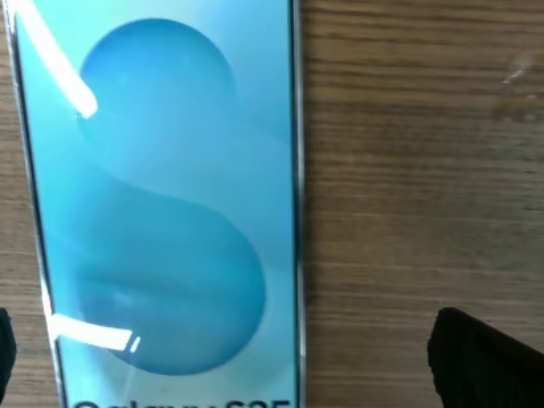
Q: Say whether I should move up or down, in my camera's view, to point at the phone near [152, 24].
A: Up, in its own frame.
